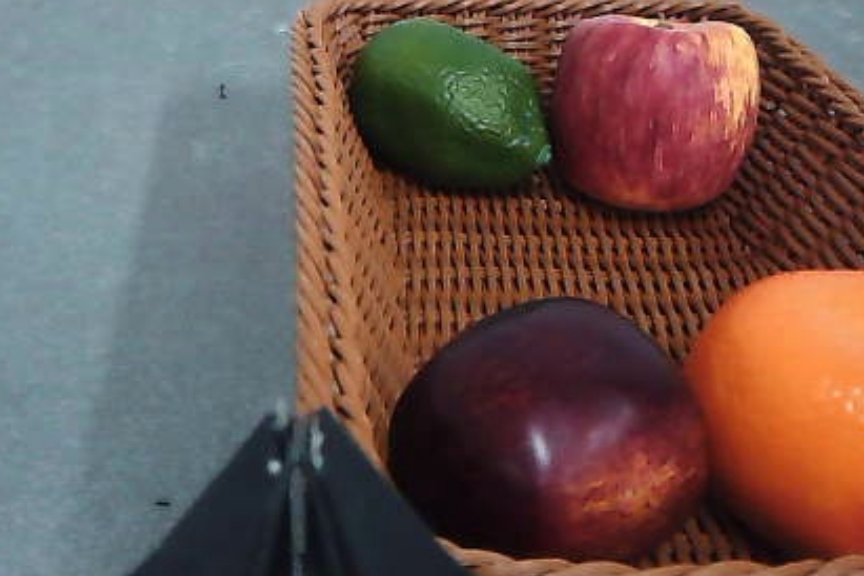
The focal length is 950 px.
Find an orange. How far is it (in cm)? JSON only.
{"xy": [837, 406], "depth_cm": 20.5}
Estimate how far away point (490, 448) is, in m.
0.199
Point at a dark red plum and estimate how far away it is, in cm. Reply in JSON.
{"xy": [549, 425], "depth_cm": 19.6}
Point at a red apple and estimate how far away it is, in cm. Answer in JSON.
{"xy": [654, 110], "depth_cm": 32.6}
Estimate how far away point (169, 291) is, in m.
0.336
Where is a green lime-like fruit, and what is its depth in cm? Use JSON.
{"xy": [448, 101], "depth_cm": 34.7}
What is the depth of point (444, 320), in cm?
30.9
